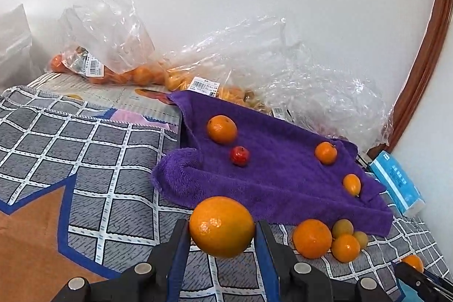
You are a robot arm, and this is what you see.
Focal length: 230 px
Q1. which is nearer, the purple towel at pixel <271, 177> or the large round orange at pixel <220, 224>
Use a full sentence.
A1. Checking the purple towel at pixel <271, 177> against the large round orange at pixel <220, 224>, the one with less depth is the large round orange.

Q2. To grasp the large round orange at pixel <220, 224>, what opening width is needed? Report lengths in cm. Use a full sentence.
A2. The breadth of the large round orange at pixel <220, 224> is about 3.3 centimetres.

